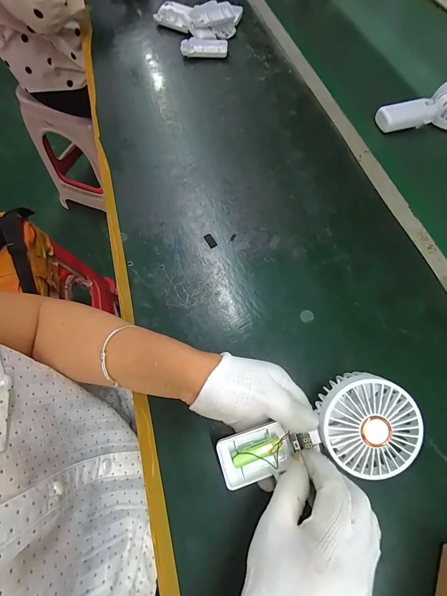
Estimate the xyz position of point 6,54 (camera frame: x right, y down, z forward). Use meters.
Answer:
(-0.541, -0.608, 0.645)

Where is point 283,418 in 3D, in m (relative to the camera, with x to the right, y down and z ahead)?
(0.053, 0.105, 0.244)

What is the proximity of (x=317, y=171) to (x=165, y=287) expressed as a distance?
0.300 meters

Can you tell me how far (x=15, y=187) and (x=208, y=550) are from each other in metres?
1.596

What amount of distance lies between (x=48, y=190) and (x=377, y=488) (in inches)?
62.10

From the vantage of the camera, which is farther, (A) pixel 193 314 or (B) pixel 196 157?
(B) pixel 196 157

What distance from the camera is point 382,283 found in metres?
0.357

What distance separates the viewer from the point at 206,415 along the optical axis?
267 mm

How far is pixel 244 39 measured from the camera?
564 mm

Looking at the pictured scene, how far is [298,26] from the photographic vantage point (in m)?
0.703

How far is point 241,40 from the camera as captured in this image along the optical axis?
568 mm

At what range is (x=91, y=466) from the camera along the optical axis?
0.315 metres

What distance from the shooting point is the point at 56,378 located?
284mm

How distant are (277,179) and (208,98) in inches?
9.19

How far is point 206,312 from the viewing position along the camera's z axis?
35.1 centimetres

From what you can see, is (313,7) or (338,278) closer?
(338,278)

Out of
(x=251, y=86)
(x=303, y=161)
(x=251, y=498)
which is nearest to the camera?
(x=251, y=498)

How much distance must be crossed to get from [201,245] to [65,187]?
100.8cm

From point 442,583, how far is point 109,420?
35.0cm

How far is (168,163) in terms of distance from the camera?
442mm

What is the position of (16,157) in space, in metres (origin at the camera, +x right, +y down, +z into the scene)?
(-1.032, -0.704, 1.308)

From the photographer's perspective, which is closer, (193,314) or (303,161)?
(193,314)

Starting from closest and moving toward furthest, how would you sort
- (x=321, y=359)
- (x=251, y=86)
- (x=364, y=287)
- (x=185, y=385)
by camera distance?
(x=185, y=385) < (x=321, y=359) < (x=364, y=287) < (x=251, y=86)
